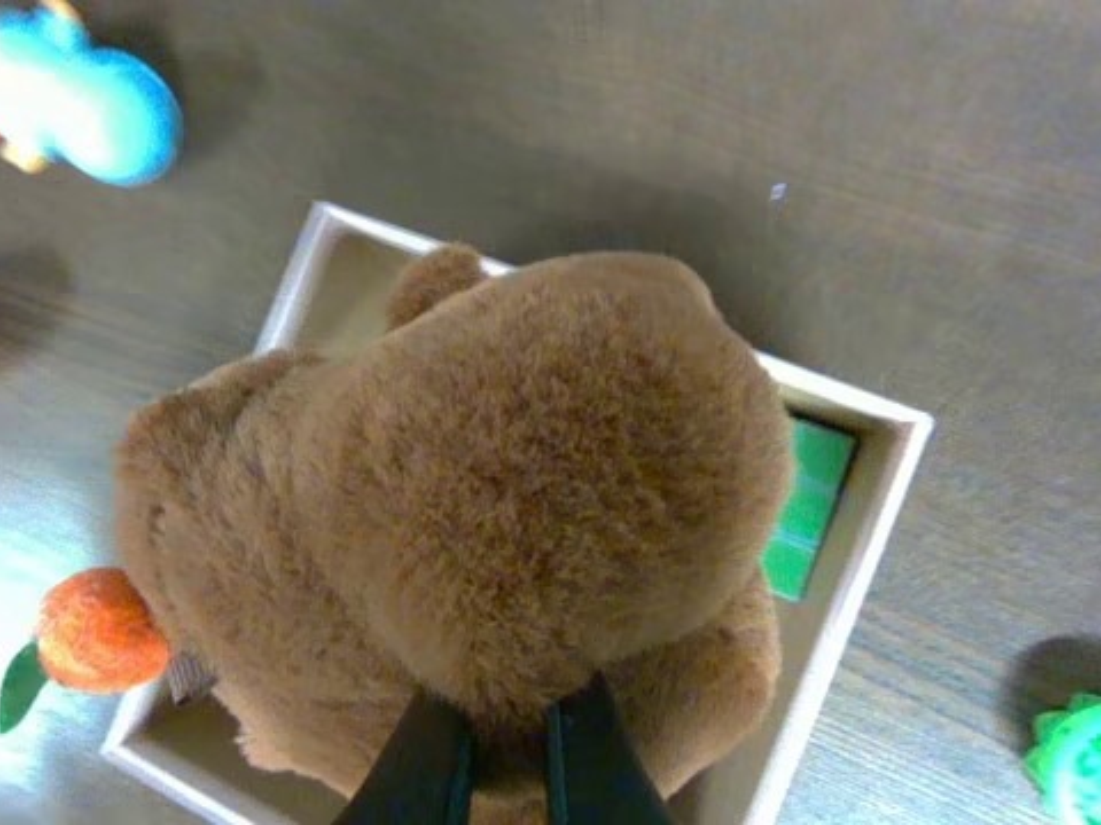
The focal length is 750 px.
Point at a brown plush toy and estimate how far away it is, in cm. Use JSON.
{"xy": [453, 514], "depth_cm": 8.2}
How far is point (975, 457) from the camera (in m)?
0.284
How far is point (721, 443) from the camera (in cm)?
8.3
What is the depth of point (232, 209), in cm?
36.0
